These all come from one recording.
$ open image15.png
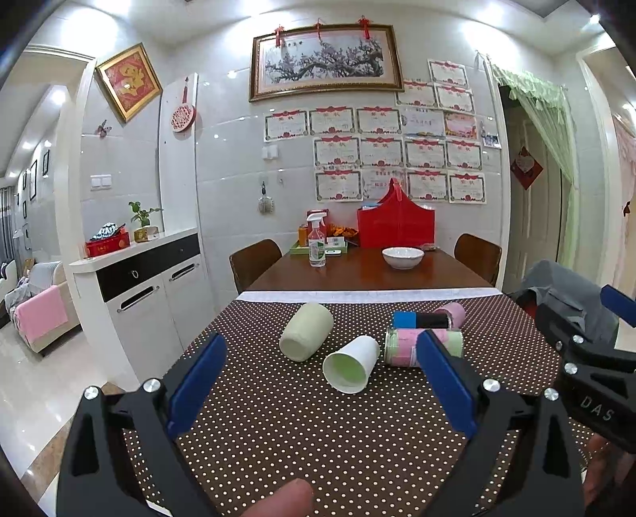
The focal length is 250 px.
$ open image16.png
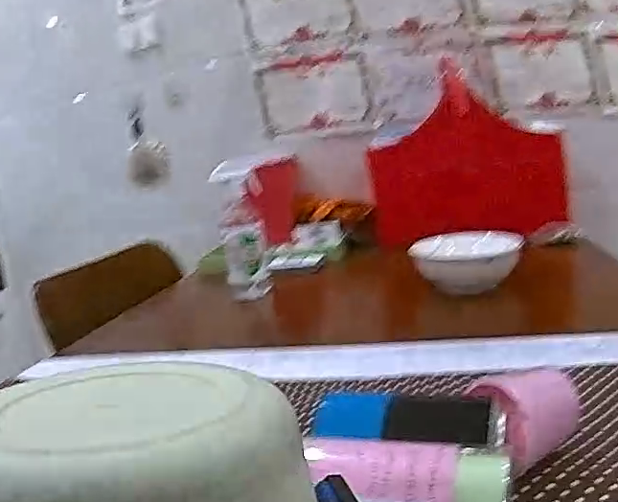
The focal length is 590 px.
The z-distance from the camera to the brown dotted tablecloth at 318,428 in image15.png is 28cm.
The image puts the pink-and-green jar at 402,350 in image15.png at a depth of 35cm.
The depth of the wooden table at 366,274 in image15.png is 87cm.
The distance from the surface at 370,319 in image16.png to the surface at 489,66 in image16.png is 81cm.
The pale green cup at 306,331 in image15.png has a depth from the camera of 41cm.
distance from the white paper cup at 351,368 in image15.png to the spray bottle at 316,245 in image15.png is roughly 65cm
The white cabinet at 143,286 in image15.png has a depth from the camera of 100cm.
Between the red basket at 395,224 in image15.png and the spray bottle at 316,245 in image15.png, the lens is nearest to the spray bottle.
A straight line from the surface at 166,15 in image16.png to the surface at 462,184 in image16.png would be 81cm long.
